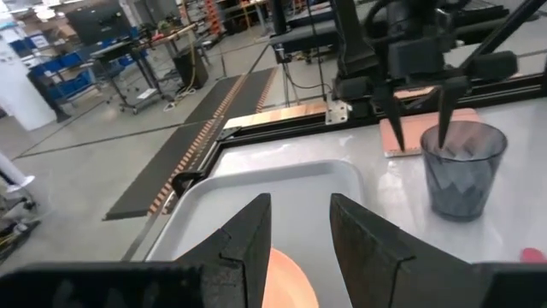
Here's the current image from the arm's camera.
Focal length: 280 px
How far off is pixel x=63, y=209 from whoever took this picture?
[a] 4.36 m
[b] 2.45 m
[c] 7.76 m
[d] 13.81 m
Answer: [b] 2.45 m
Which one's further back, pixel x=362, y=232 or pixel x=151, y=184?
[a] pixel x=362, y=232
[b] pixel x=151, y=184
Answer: [b] pixel x=151, y=184
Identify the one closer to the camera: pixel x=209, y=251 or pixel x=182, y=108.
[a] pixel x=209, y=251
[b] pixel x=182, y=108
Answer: [a] pixel x=209, y=251
